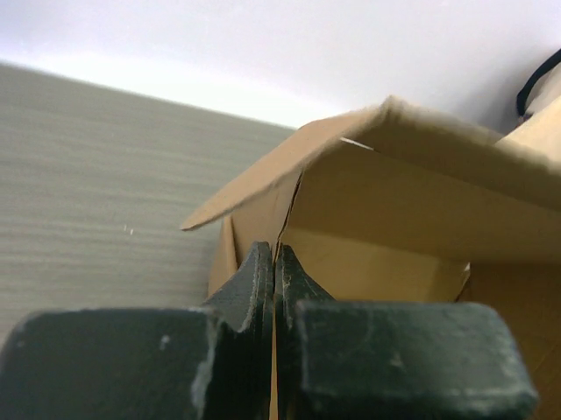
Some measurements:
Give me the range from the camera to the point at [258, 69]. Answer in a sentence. The distance from the camera to the point at [258, 69] is 0.486 metres.
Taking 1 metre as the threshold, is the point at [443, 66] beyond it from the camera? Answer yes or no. No
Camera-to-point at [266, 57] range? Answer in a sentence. The photo places the point at [266, 57] at a depth of 0.474 metres.
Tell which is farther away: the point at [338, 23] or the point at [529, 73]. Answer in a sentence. Out of the point at [338, 23] and the point at [529, 73], the one further from the camera is the point at [529, 73].
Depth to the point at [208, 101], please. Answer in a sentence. The photo places the point at [208, 101] at a depth of 0.499 metres.
